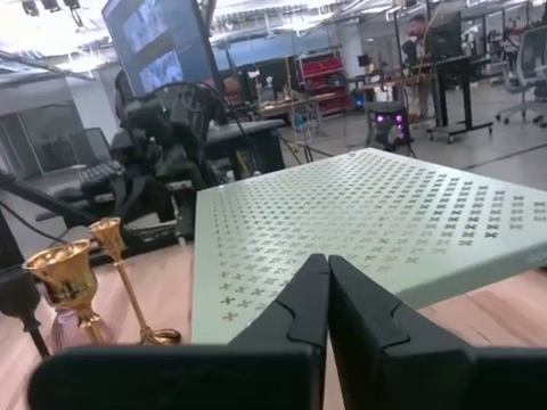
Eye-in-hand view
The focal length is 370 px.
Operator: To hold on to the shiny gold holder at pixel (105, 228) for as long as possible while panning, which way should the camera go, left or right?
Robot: left
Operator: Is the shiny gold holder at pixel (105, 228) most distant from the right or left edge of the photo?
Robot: right
